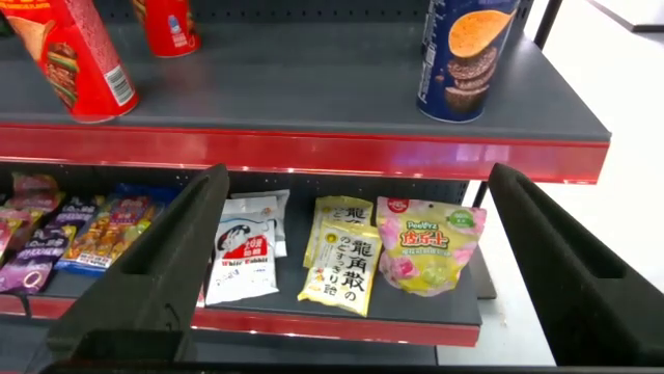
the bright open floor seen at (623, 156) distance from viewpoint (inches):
69.3
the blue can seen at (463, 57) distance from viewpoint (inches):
11.0
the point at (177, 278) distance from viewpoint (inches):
3.4
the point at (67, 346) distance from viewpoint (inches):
2.5
